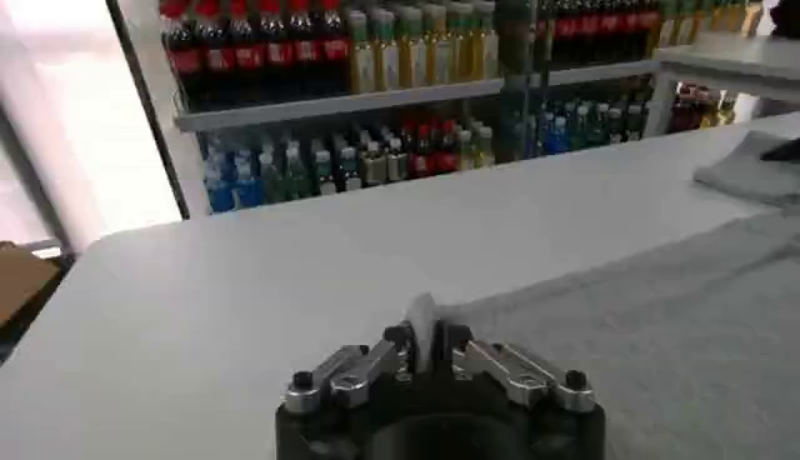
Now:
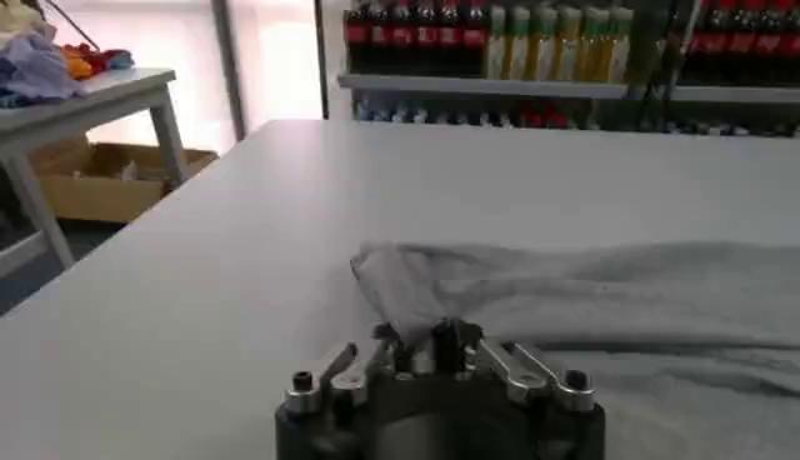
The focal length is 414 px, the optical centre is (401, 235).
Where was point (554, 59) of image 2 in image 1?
[428, 61]
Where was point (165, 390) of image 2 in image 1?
out of view
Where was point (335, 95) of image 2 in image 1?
[176, 142]
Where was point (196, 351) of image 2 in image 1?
out of view
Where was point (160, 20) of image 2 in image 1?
out of view
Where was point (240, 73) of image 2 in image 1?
[24, 129]
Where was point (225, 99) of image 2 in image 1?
[9, 167]
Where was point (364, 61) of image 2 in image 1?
[205, 95]
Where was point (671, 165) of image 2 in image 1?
[717, 194]
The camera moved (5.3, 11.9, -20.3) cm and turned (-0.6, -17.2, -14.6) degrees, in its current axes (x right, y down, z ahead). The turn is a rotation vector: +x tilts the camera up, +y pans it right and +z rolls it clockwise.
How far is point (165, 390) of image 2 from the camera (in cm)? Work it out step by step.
Match in image 1: out of view, so can't triangulate
Depth ≈ 20.1 cm
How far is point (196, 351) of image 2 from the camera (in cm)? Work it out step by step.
Match in image 1: out of view, so can't triangulate
Depth ≈ 22.2 cm
